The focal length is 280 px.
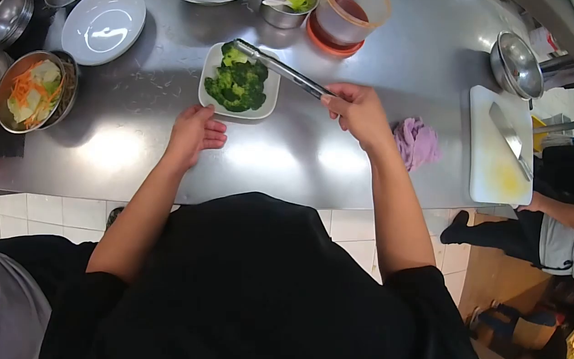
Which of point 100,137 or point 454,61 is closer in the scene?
point 100,137

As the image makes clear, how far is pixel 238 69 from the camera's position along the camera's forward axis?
502mm

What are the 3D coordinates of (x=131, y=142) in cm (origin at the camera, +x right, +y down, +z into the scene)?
(-31.0, -7.4, 49.7)

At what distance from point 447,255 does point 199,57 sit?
2.087m

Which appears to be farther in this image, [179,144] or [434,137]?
[434,137]

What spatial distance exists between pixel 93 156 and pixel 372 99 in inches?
21.18

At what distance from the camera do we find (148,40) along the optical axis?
50.1cm

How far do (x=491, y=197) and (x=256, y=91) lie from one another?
77.0 centimetres

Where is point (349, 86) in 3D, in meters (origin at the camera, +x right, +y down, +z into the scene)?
(0.096, -0.140, 0.404)

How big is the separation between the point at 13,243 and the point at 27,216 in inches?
27.92

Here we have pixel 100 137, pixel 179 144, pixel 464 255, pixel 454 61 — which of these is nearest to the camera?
pixel 179 144

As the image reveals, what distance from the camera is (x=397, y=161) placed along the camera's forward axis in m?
0.380

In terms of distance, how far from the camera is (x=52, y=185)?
459 millimetres

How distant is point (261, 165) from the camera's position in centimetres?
57.4

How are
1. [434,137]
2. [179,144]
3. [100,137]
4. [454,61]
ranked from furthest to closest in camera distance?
[454,61]
[434,137]
[100,137]
[179,144]

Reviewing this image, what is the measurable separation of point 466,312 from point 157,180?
3058 millimetres

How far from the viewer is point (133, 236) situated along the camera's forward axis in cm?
34.4

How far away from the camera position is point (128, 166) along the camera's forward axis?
49.8cm

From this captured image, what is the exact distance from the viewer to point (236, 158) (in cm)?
55.5

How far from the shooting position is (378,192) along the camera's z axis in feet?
1.368

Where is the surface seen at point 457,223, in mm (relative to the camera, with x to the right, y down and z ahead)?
(1277, 324, 1788)

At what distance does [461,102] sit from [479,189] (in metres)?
0.262

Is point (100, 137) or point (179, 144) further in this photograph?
point (100, 137)
